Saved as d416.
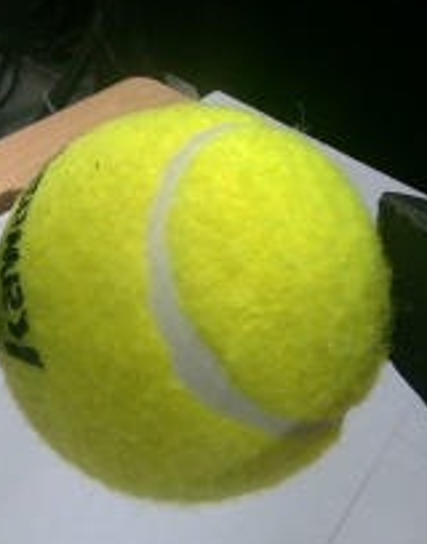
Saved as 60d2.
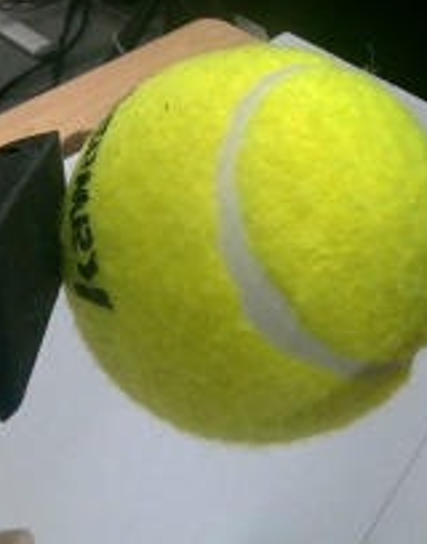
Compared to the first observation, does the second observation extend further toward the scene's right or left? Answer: Left.
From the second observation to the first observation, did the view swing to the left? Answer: No.
